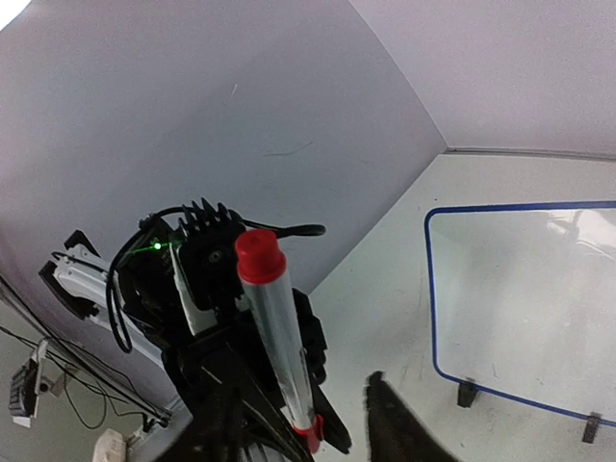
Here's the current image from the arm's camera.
Operator: does the whiteboard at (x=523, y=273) fall within 20 inches of gripper tips
Robot: Yes.
